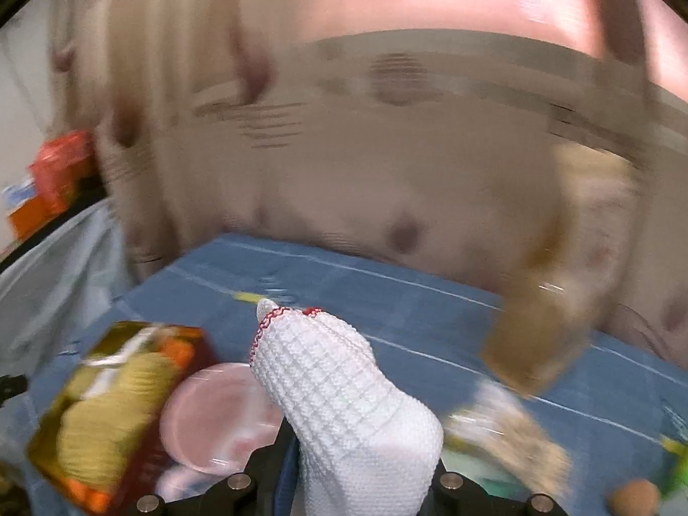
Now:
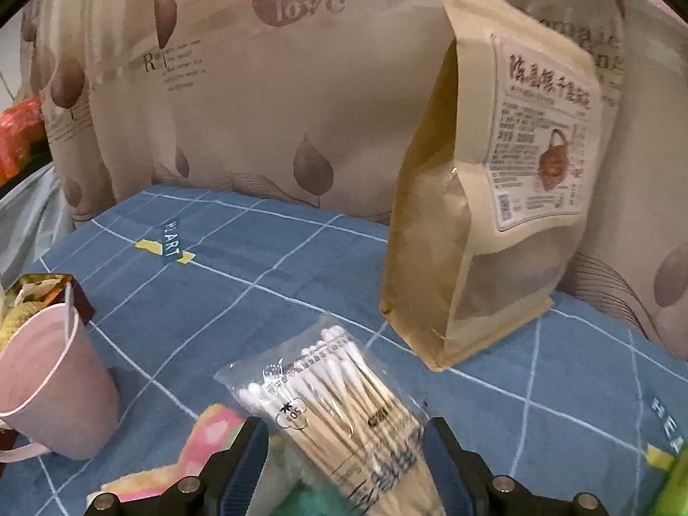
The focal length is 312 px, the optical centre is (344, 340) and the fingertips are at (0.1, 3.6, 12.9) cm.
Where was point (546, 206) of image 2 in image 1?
[597, 285]
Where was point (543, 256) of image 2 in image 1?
[592, 315]
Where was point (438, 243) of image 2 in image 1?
[538, 319]
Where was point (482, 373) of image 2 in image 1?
[553, 398]
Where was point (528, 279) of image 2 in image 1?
[582, 331]
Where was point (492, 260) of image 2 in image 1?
[567, 327]
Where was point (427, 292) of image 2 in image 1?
[523, 348]
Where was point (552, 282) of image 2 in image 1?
[595, 329]
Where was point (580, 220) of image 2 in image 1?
[615, 286]
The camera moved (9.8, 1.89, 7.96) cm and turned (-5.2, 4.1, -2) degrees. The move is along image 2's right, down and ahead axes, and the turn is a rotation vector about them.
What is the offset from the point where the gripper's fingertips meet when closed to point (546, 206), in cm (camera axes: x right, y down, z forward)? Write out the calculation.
Same point in image 1: (597, 285)
Lens distortion: too large to triangulate
Estimated depth ≈ 15.6 cm
Right of the camera ≈ 13.0 cm
Down from the camera ≈ -8.6 cm
From the fingertips = (right, down, depth) - fingertips = (13.0, -8.6, 15.6) - (0.1, 3.6, 12.9) = (12.9, -12.2, 2.7) cm
Between the fingers? no
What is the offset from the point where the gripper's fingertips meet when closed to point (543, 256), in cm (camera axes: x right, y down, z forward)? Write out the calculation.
Same point in image 1: (592, 315)
Lens distortion: too large to triangulate
Estimated depth ≈ 18.3 cm
Right of the camera ≈ 14.2 cm
Down from the camera ≈ -6.0 cm
From the fingertips = (right, down, depth) - fingertips = (14.2, -6.0, 18.3) - (0.1, 3.6, 12.9) = (14.1, -9.6, 5.4) cm
Between the fingers? no
